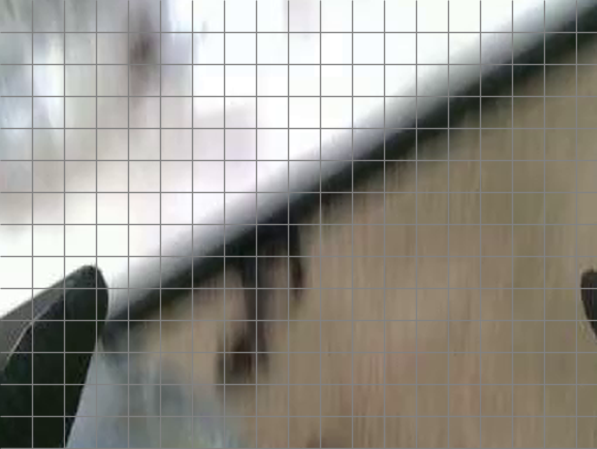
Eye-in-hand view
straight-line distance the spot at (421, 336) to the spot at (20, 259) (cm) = 34.7
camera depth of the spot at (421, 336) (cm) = 45.8
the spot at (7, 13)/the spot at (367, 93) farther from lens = spot at (367, 93)
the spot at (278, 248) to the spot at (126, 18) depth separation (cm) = 20.2
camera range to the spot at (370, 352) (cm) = 46.9
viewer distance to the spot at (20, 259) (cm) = 48.7
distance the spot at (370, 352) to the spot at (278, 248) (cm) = 12.8
